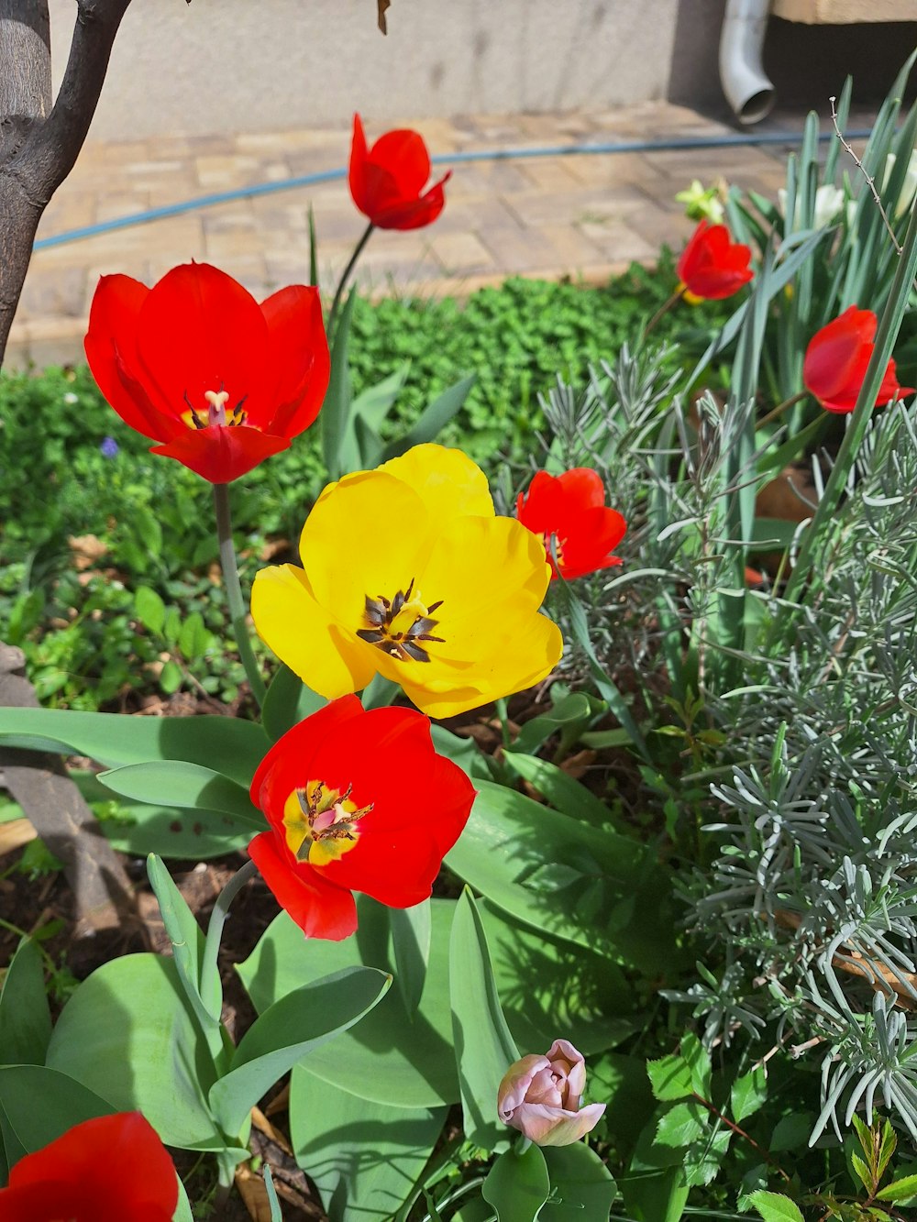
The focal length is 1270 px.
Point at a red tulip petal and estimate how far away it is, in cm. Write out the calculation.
Position in the image: (121, 355)
Edge pixels: (104, 276), (145, 436)
Span in pixels = sqrt((145 - 104)^2 + (436 - 276)^2) = 165 px
True span ≈ 5.5 cm
Depth = focal length * true span / span in pixels = 1270 * 5.5 / 165 = 42.3 cm
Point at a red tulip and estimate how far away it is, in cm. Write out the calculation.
Position in the image: (208, 366)
Edge pixels: (91, 329), (321, 400)
Span in pixels = sqrt((321 - 91)^2 + (400 - 329)^2) = 241 px
True span ≈ 8.4 cm
Depth = focal length * true span / span in pixels = 1270 * 8.4 / 241 = 44.3 cm
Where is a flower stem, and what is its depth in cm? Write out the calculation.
Position in the image: (235, 589)
Edge pixels: (215, 484), (259, 701)
Span in pixels = sqrt((259 - 215)^2 + (701 - 484)^2) = 221 px
True span ≈ 8.8 cm
Depth = focal length * true span / span in pixels = 1270 * 8.8 / 221 = 50.6 cm
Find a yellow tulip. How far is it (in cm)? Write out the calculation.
Position in the image: (411, 589)
Edge pixels: (259, 572), (541, 601)
Span in pixels = sqrt((541 - 259)^2 + (601 - 572)^2) = 283 px
True span ≈ 9.2 cm
Depth = focal length * true span / span in pixels = 1270 * 9.2 / 283 = 41.3 cm
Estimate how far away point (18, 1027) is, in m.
0.487
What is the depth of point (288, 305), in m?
0.449
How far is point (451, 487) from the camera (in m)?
0.420
